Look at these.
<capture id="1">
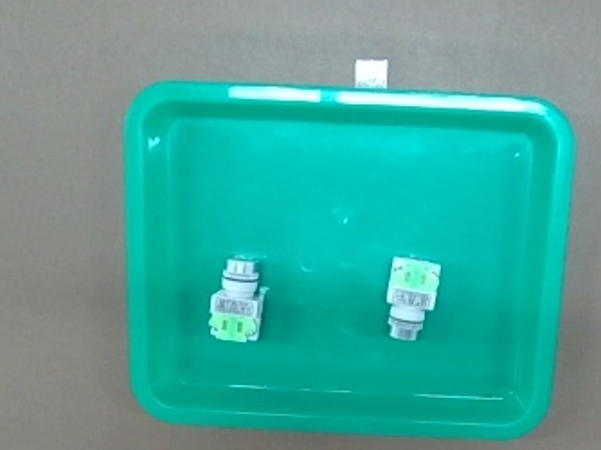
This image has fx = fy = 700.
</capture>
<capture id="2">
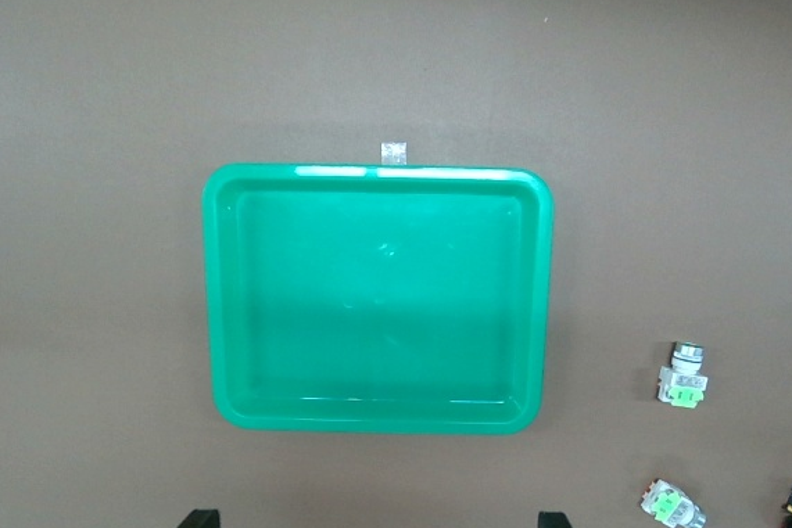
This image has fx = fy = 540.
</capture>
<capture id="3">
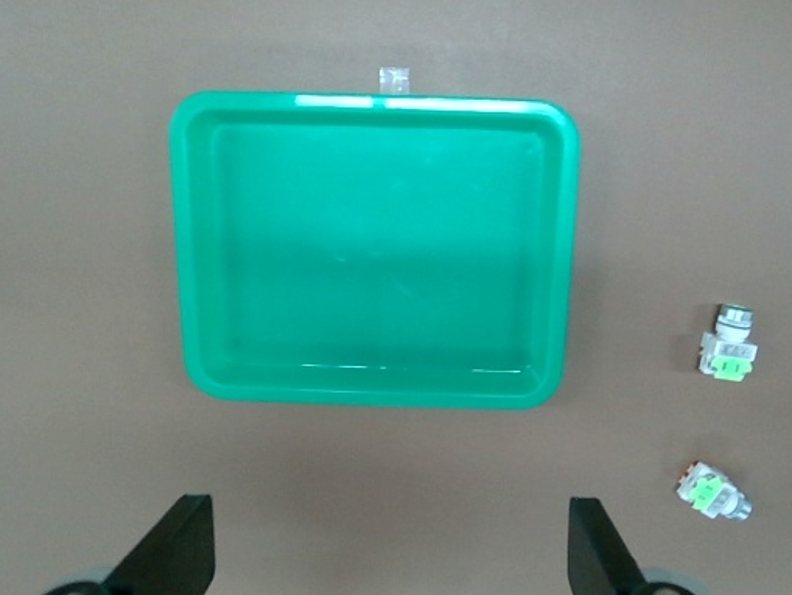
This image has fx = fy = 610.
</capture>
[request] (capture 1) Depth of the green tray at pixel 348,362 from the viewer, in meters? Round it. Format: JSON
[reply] {"estimate_m": 0.58}
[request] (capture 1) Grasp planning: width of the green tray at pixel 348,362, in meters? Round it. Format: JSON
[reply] {"estimate_m": 0.33}
